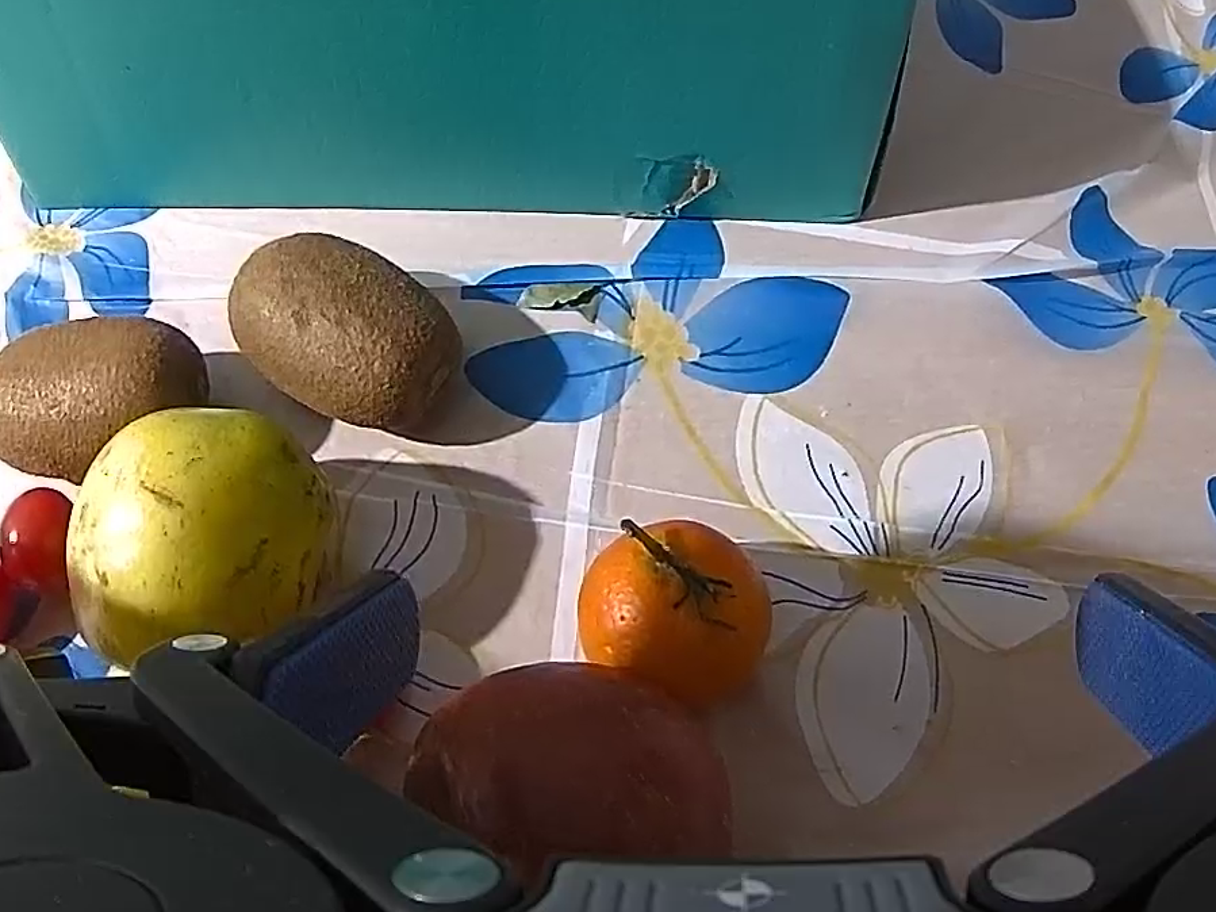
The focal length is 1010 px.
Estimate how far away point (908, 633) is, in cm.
23.5
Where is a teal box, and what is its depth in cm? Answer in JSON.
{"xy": [461, 66], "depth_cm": 24.8}
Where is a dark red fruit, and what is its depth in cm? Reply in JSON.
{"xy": [570, 770], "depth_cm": 15.8}
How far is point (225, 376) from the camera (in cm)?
25.8
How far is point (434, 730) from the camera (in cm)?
16.9
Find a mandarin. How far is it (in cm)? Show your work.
Pixel: (674, 610)
Endpoints: (587, 568), (765, 647)
Span in the image = √((765 - 587)² + (647 - 568)²) = 195 px
Physical span ≈ 4.1 cm
Distance from the camera = focal length × physical span / span in the image = 1010 × 4.1 / 195 = 21.2 cm
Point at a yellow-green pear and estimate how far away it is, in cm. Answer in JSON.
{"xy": [196, 533], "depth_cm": 17.8}
